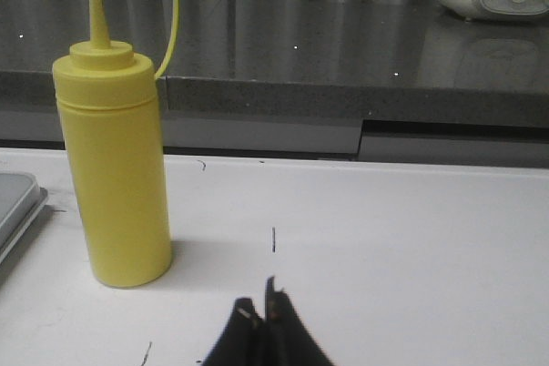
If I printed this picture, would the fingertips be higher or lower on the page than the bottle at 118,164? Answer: The fingertips are lower in the picture.
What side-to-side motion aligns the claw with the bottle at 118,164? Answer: Close to 91 mm left.
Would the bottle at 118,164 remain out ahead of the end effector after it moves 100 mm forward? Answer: Yes
